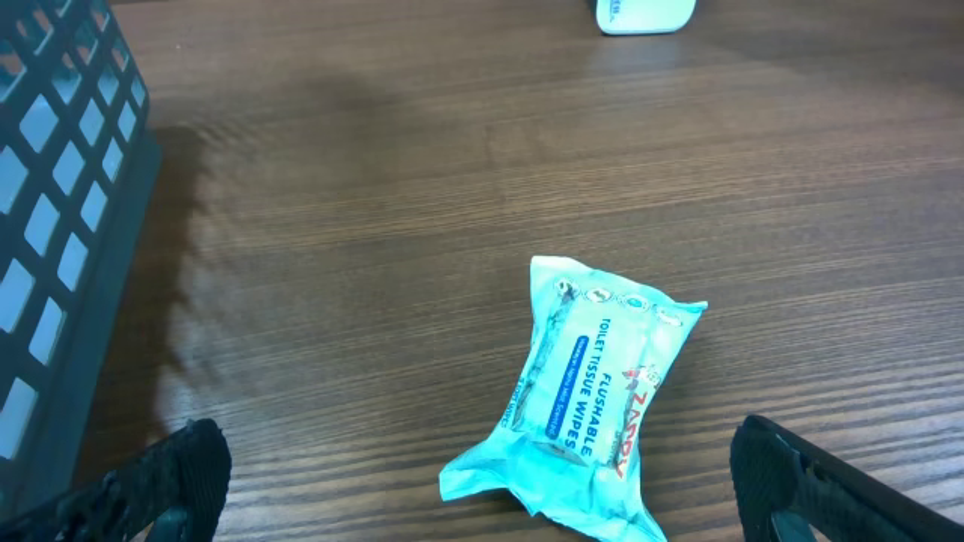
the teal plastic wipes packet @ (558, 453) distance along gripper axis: 6cm
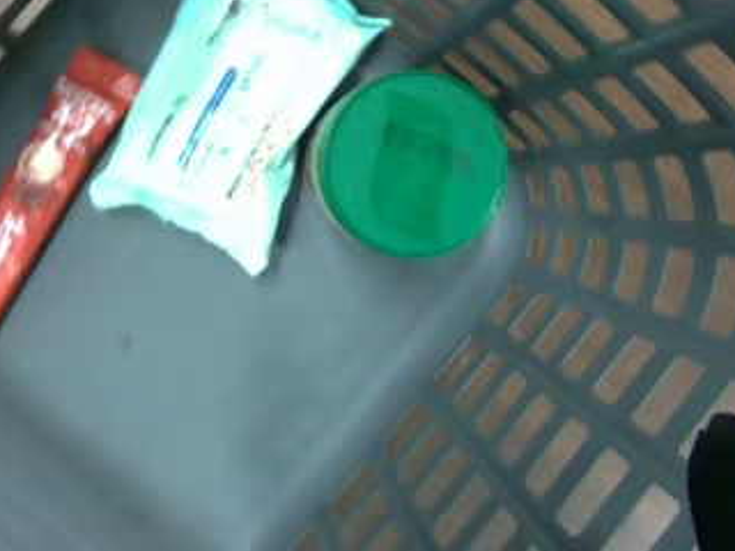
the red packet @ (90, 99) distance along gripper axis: 24cm
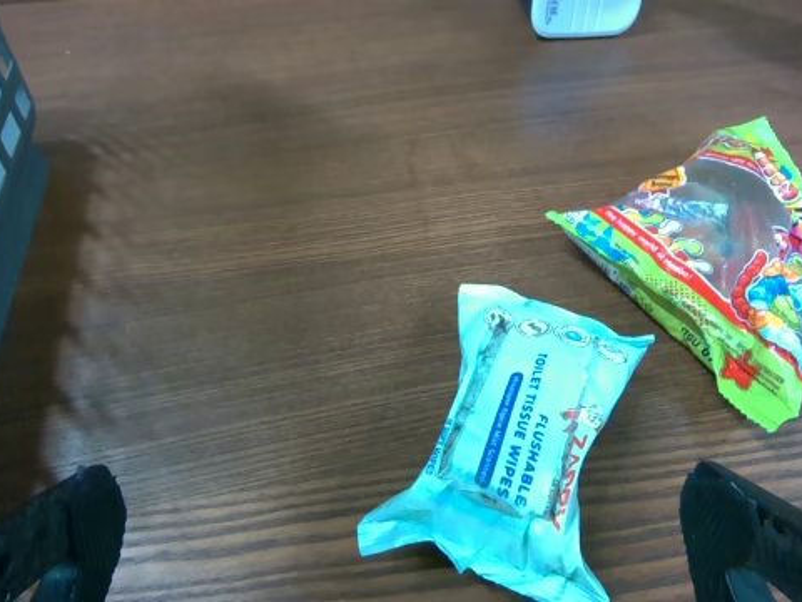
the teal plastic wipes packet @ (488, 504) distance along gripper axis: 6cm
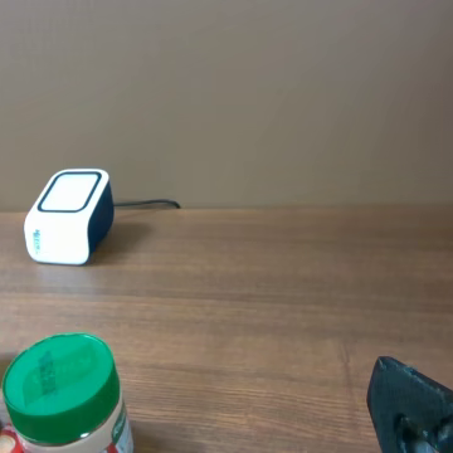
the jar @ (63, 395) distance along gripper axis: 9cm
